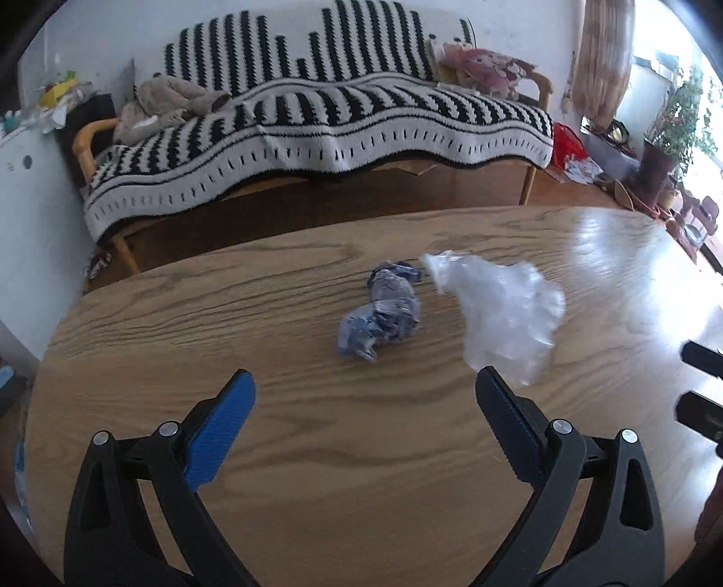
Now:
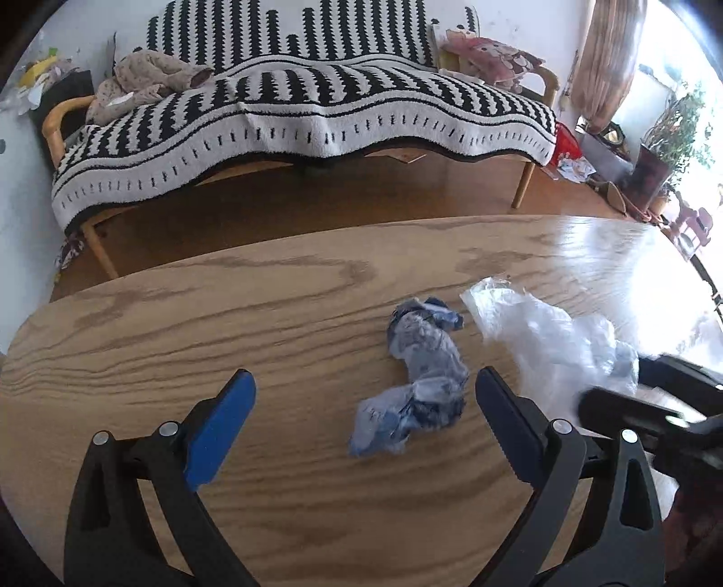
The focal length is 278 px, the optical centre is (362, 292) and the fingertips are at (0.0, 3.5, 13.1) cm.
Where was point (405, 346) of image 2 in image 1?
[378, 289]
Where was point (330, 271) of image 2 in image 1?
[333, 250]
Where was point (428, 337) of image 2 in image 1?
[391, 280]
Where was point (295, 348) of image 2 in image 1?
[301, 301]
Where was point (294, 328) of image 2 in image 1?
[300, 288]
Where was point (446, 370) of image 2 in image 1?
[403, 297]
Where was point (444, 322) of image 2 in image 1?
[407, 274]
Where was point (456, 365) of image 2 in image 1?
[408, 295]
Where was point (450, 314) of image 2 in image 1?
[412, 270]
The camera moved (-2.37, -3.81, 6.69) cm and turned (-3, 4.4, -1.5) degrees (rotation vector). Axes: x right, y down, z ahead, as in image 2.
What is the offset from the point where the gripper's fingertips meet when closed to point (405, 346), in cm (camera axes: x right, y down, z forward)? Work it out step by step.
In image 1: (378, 289)
Lens distortion: small
With the camera's turn undone = (378, 289) rotated by (3, -4.4, 1.5) degrees = (357, 275)
Disparity in y = 275 - 346 = -71 px
Pixels from centre = 275 - 292 = -17 px
Depth = (focal length · move down - pixels from centre · move ahead) / disparity = (278 · (-3.81) - (-17) · 6.69) / (-71) = (-1059.18 - (-113.73)) / (-71) = -945.45 / (-71) = 13.3 cm
Right of the camera = (x - centre x) · depth / focal length = (405 - 362) · 13.3 / 278 = 2.1 cm
Down from the camera = (y - centre y) · depth / focal length = (346 - 292) · 13.3 / 278 = 2.6 cm
Offset = (right, down, depth) - fingertips = (2.1, 2.6, 13.3) - (0.0, 3.5, 13.1) = (2.1, -0.9, 0.2) cm
If I closed now, would that point be between the fingertips? maybe
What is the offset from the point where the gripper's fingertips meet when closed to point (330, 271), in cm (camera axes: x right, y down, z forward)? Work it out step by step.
In image 1: (333, 250)
Lens distortion: small
With the camera's turn undone = (333, 250) rotated by (3, -4.4, 1.5) degrees = (312, 233)
Disparity in y = 233 - 271 = -38 px
Pixels from centre = 233 - 292 = -59 px
Depth = (focal length · move down - pixels from centre · move ahead) / disparity = (278 · (-3.81) - (-59) · 6.69) / (-38) = (-1059.18 - (-394.71)) / (-38) = -664.47 / (-38) = 17.5 cm
Right of the camera = (x - centre x) · depth / focal length = (330 - 362) · 17.5 / 278 = -2.0 cm
Down from the camera = (y - centre y) · depth / focal length = (271 - 292) · 17.5 / 278 = -1.3 cm
Offset = (right, down, depth) - fingertips = (-2.0, -1.3, 17.5) - (0.0, 3.5, 13.1) = (-2.0, -4.8, 4.4) cm
If I closed now, would that point be between the fingertips? no
